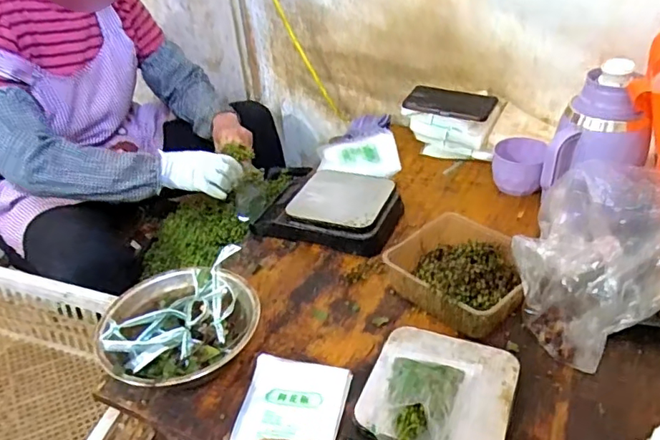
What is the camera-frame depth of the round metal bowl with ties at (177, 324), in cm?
65.3
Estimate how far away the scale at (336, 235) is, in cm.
86.0
